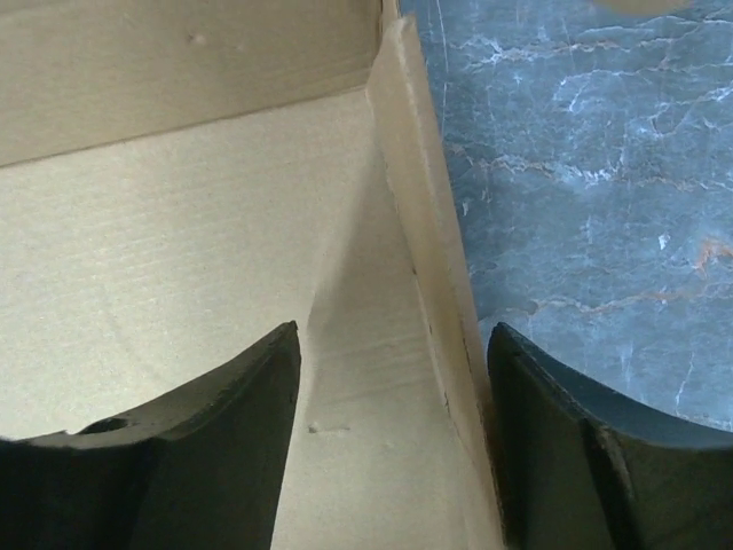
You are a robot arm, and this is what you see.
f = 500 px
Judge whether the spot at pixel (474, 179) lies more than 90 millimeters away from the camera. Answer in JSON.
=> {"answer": true}
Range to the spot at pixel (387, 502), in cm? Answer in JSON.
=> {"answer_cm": 18.0}
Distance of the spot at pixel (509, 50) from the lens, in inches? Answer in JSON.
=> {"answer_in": 6.1}
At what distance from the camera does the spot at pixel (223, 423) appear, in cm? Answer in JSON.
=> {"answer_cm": 8.7}
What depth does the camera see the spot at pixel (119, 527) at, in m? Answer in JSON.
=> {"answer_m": 0.060}
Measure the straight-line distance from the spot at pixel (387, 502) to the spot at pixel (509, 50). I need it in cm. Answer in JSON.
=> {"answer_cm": 16.2}
